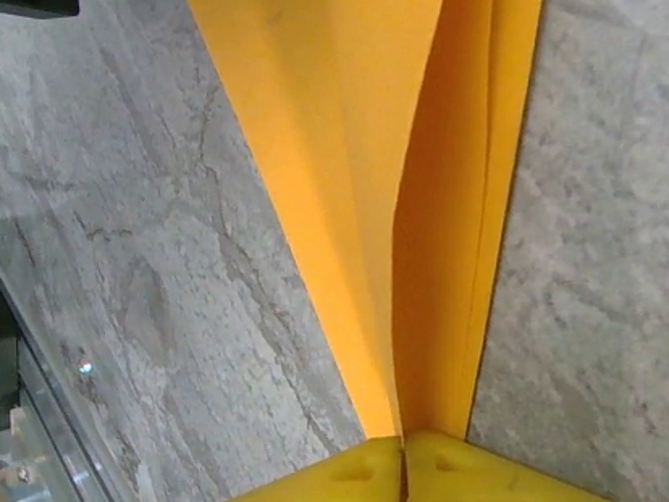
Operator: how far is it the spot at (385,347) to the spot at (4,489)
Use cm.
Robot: Roughly 38.0 centimetres.
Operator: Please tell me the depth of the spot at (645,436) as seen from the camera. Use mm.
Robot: Roughly 67 millimetres.
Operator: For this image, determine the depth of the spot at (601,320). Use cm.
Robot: Roughly 6.9 centimetres.
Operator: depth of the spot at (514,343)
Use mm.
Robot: Roughly 79 millimetres.
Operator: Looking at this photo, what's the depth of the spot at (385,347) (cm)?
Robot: Roughly 9.5 centimetres.
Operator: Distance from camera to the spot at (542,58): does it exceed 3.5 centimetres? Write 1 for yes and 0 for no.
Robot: 1
